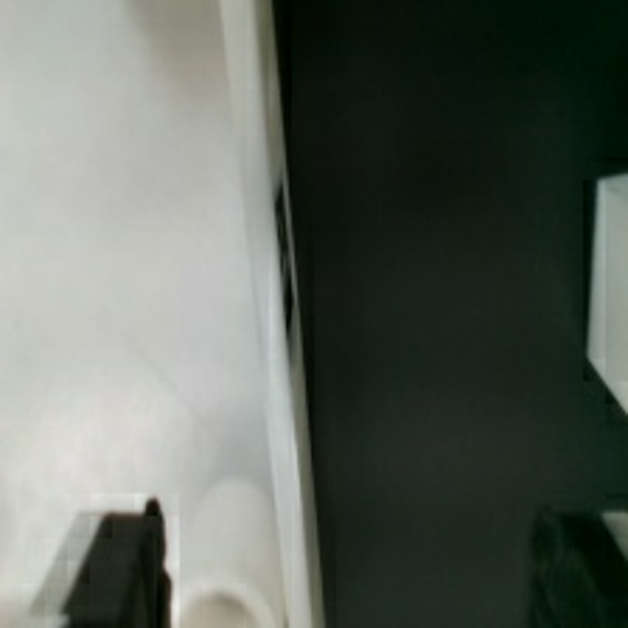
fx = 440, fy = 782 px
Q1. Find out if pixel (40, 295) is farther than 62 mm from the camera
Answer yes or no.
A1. yes

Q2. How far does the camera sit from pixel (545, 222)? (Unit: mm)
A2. 127 mm

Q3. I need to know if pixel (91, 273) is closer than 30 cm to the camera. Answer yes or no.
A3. yes

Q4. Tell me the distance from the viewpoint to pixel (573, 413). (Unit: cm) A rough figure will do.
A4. 14 cm

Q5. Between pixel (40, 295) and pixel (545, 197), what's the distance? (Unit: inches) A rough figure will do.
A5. 6 in

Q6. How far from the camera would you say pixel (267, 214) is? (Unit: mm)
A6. 98 mm

